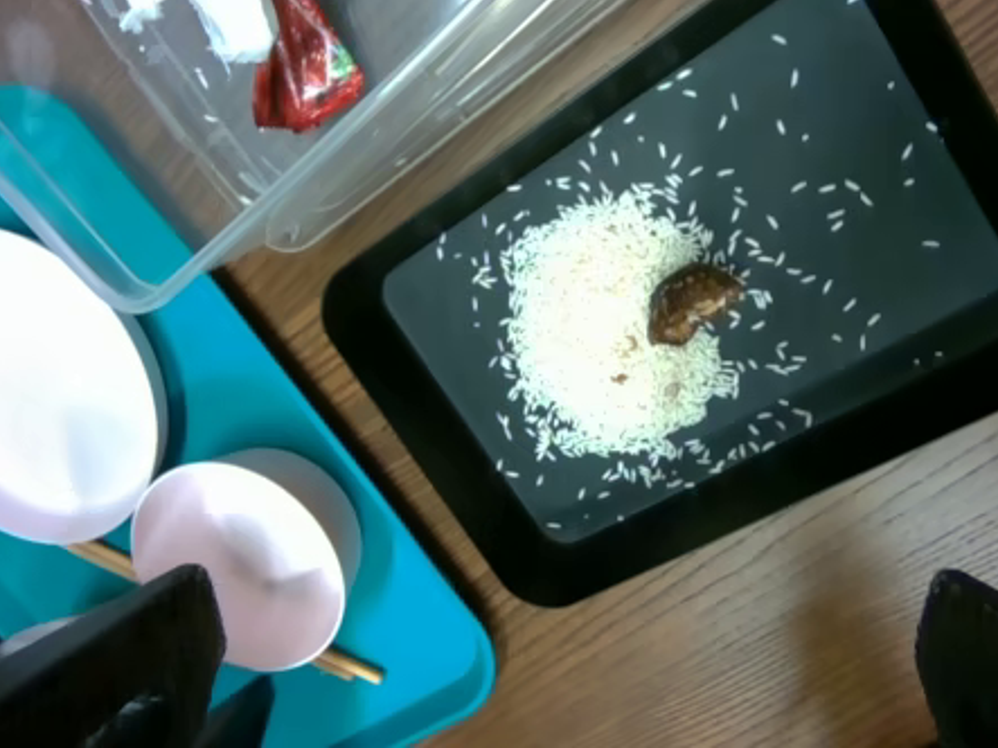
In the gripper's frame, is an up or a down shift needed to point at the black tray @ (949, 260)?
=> Go down.
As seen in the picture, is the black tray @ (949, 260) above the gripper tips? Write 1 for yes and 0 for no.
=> 1.
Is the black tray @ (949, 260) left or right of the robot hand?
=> For the black tray @ (949, 260), it's right.
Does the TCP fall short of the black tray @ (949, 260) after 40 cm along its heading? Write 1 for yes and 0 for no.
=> 0
